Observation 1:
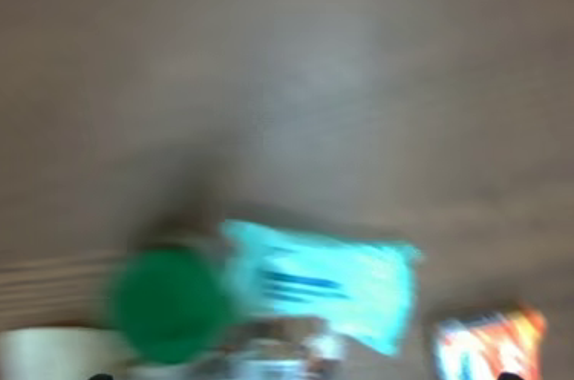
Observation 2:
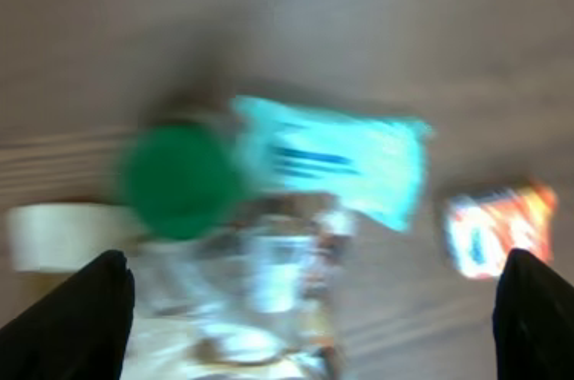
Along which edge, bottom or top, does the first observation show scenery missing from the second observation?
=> top
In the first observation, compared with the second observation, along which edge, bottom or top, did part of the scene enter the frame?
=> top
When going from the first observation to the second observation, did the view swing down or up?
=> down
